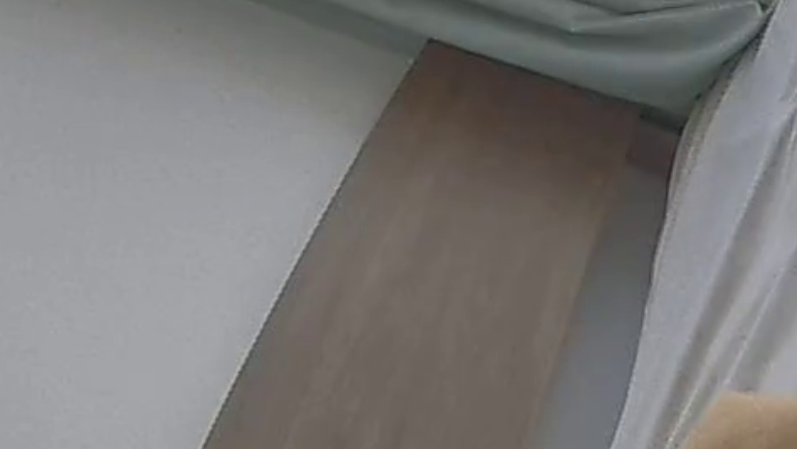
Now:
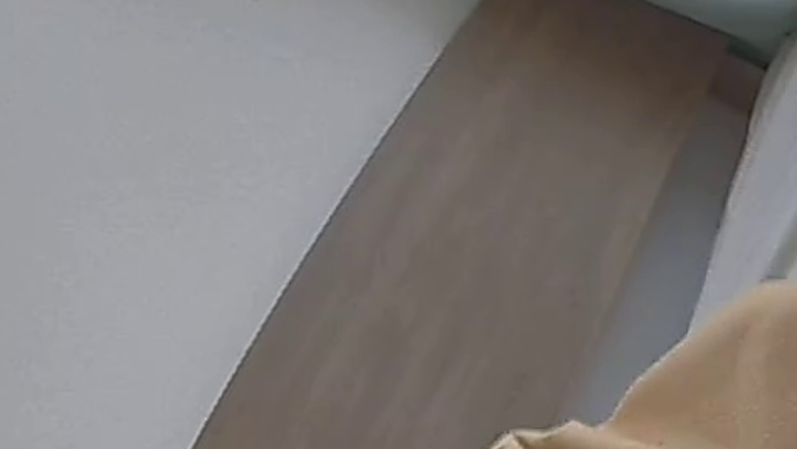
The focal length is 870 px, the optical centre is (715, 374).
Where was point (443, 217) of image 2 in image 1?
[377, 312]
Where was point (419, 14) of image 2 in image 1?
[336, 112]
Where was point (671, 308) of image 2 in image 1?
[607, 381]
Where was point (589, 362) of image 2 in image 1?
[534, 440]
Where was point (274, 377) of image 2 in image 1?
out of view
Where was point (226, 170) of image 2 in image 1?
[160, 284]
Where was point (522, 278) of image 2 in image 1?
[460, 364]
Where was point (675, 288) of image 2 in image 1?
[611, 358]
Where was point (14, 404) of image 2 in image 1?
out of view
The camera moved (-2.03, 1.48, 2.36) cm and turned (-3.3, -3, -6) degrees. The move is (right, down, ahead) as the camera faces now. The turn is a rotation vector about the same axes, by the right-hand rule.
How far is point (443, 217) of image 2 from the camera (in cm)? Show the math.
In image 1: (377, 312)
Lens distortion: too large to triangulate
Depth by eye ≈ 114.9 cm
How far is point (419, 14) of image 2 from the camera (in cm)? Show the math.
In image 1: (336, 112)
Lens distortion: too large to triangulate
Depth by eye ≈ 129.4 cm
